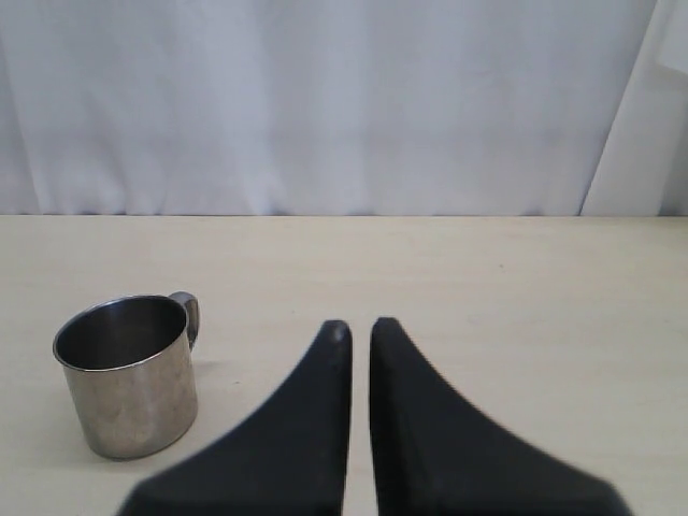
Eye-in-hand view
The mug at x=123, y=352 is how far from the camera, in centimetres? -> 40.3 cm.
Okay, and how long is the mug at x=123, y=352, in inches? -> 4.4 in.
